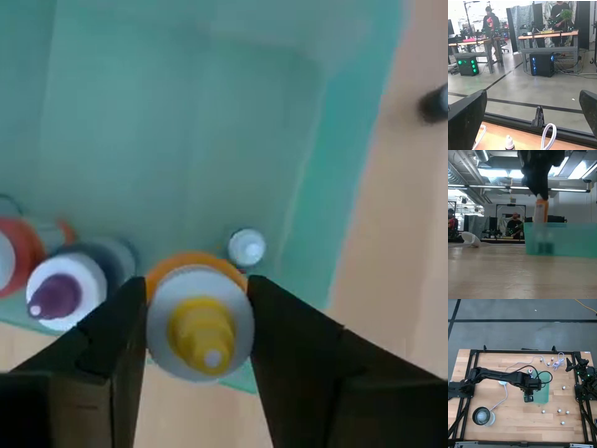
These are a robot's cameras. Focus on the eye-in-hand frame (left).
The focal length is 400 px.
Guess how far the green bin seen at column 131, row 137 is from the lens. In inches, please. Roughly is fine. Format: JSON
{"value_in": 9}
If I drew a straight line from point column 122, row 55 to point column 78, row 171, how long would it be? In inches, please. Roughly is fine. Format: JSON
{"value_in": 3}
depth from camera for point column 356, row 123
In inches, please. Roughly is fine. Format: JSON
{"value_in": 10}
